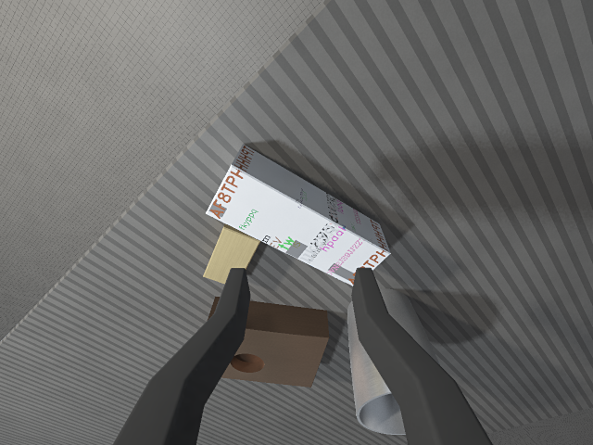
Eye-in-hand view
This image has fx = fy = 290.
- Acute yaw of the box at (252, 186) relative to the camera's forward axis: 60 degrees
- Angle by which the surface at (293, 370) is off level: 0 degrees
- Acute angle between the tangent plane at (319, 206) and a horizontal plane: 90 degrees
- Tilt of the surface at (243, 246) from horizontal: 0 degrees
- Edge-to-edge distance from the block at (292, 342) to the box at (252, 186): 7cm
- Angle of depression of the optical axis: 56 degrees
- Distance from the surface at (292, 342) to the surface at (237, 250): 10cm
